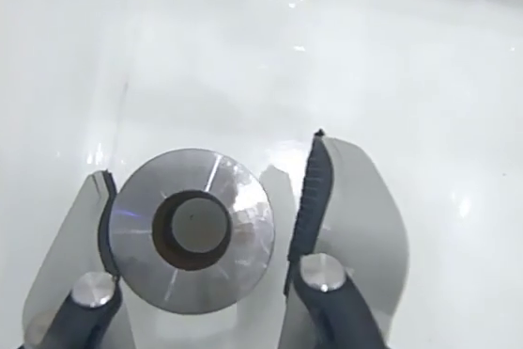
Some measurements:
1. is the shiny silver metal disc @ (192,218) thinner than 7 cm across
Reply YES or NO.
YES
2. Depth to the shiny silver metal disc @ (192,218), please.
Roughly 10 cm
